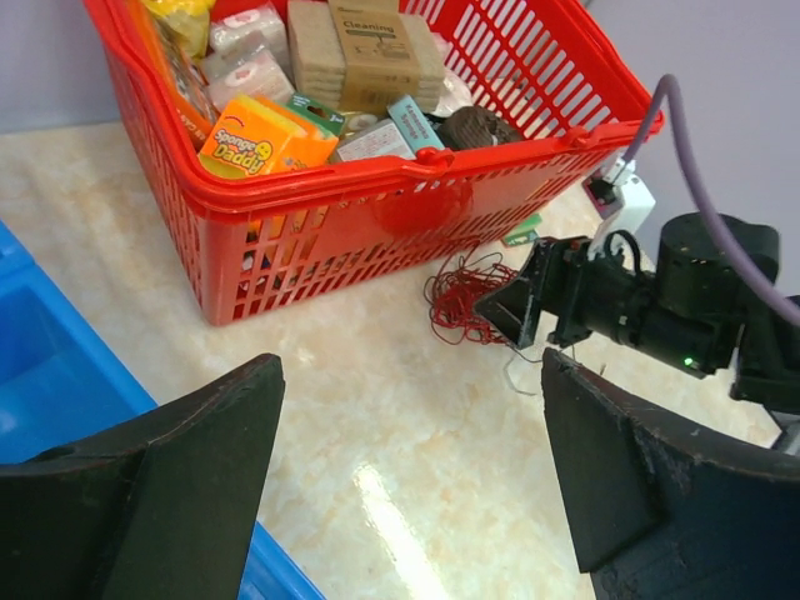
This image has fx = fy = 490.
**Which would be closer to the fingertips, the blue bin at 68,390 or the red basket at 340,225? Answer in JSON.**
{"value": "red basket"}

